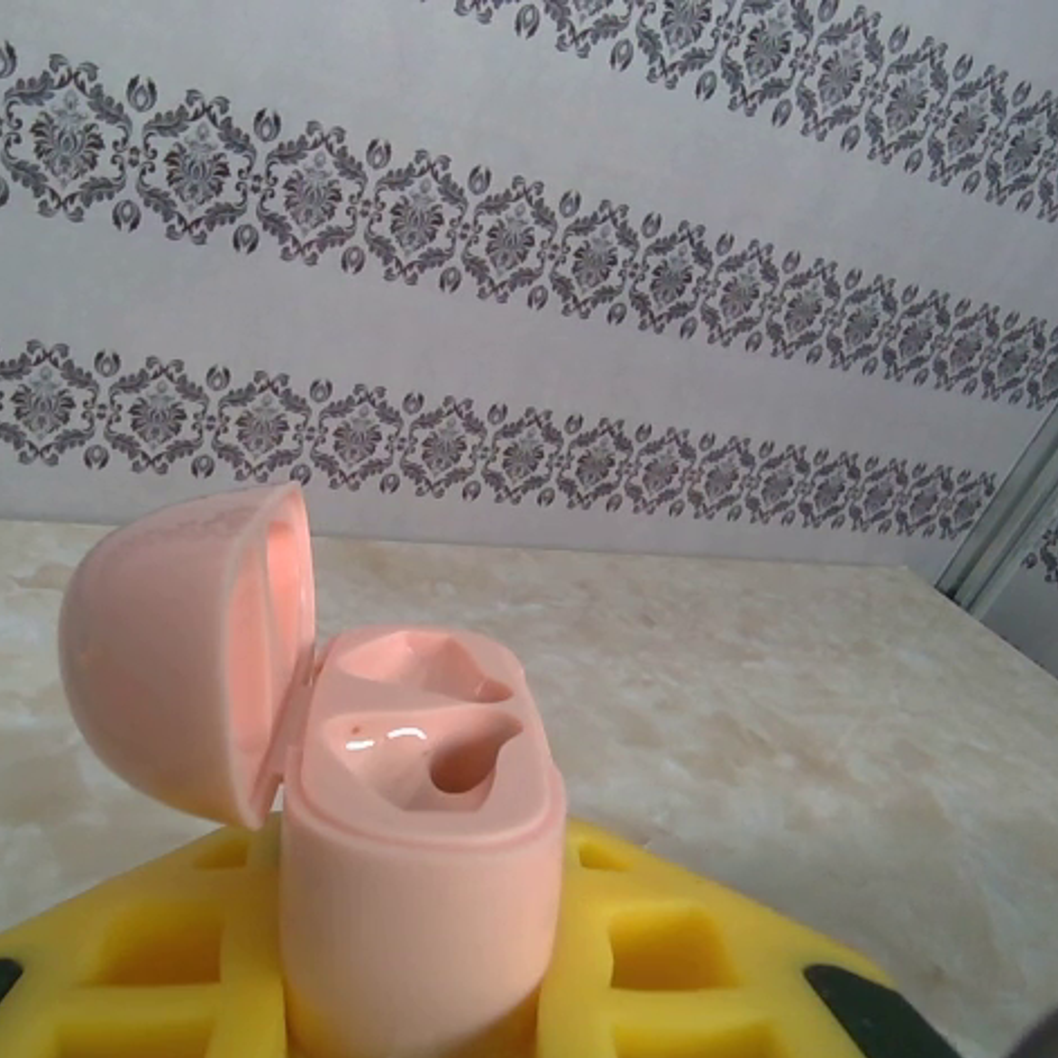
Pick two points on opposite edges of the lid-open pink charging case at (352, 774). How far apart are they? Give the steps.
True span ≈ 4.7 cm
Opposite edges: (172, 508), (528, 1032)
Apparent span = √((528 - 172)² + (1032 - 508)²) = 633 px
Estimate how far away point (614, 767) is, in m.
0.451
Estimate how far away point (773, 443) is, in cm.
66.6
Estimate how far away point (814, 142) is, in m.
0.537
